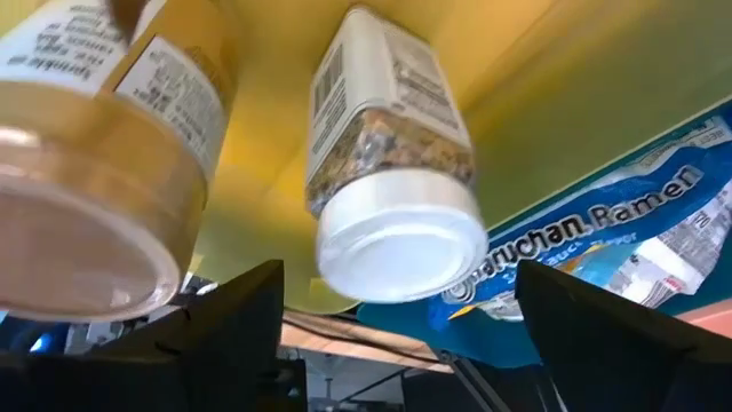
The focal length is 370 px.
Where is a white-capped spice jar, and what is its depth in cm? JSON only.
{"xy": [389, 172], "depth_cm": 9.9}
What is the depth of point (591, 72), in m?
0.157
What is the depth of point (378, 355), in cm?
45.5
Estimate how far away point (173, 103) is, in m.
0.093
